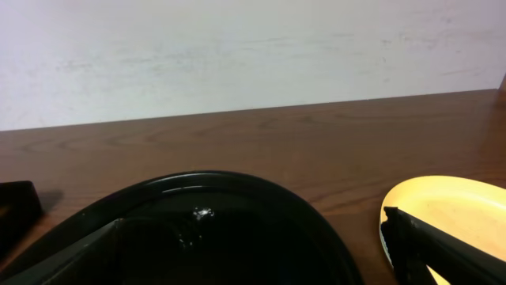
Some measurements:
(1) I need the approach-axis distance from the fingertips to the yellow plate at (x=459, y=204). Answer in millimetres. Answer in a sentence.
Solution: The approach depth from the fingertips to the yellow plate at (x=459, y=204) is about 172 millimetres.
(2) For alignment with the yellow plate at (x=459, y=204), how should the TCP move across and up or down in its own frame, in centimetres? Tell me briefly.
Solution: Go 24.6 centimetres right and 12.1 centimetres down.
